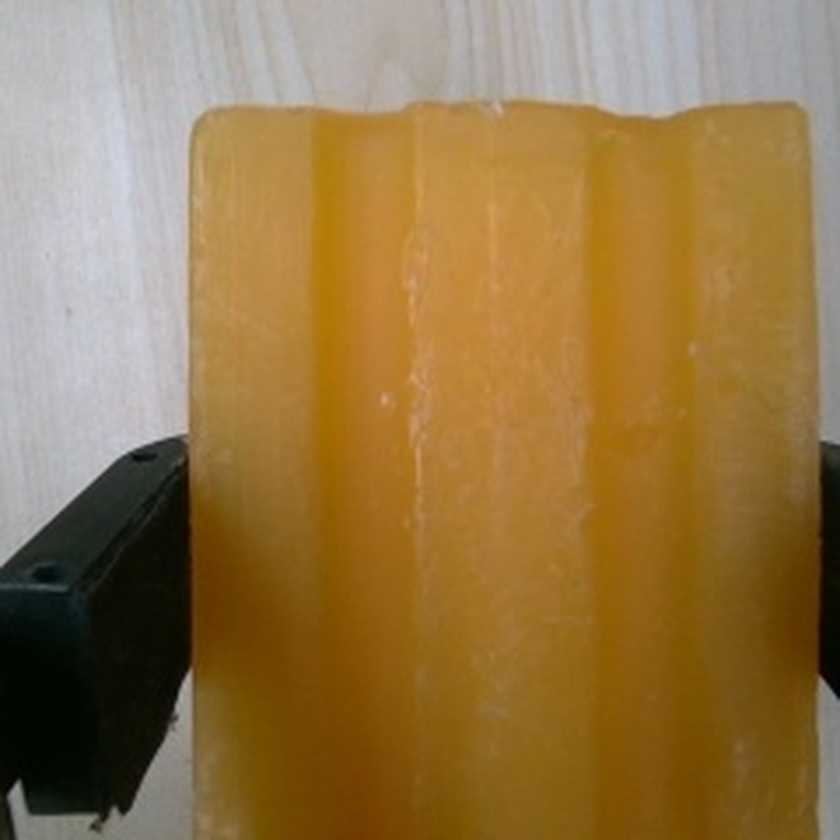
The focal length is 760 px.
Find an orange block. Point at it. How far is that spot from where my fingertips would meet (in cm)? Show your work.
Where the fingertips would meet: pixel (479, 463), depth ~ 11.2 cm
Orange block: pixel (502, 474), depth ~ 7.7 cm
Ahead = object depth - fingertip depth = 7.7 - 11.2 = -3.5 cm
Right of the fingertips ~ 0.0 cm
Down from the fingertips ~ -0.1 cm
Straight-line distance = sqrt(ahead**2 + right**2 + down**2) = sqrt((-3.5)**2 + 0.0**2 + (-0.1)**2) = 3.5 cm
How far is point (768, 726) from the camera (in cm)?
7.8
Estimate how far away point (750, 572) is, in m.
0.078
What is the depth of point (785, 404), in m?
0.078
